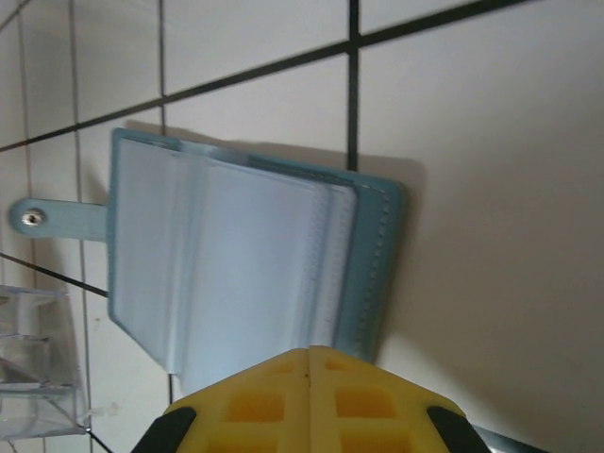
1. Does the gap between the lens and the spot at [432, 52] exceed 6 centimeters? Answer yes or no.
Yes.
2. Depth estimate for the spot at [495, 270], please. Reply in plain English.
From the viewpoint of this photo, the spot at [495, 270] is 8.4 centimeters away.
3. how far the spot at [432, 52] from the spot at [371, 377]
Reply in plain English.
The estimated distance from the spot at [371, 377] to the spot at [432, 52] is 7.6 centimeters.
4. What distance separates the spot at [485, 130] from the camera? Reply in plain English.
The z-distance from the camera to the spot at [485, 130] is 8.4 centimeters.
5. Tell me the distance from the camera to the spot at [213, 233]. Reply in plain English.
The camera is separated from the spot at [213, 233] by 13.7 centimeters.
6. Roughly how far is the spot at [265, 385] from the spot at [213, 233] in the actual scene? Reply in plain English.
The estimated distance from the spot at [213, 233] to the spot at [265, 385] is 7.6 centimeters.
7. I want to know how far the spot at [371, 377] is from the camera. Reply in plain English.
The spot at [371, 377] lies at roughly 7.4 centimeters from the camera.
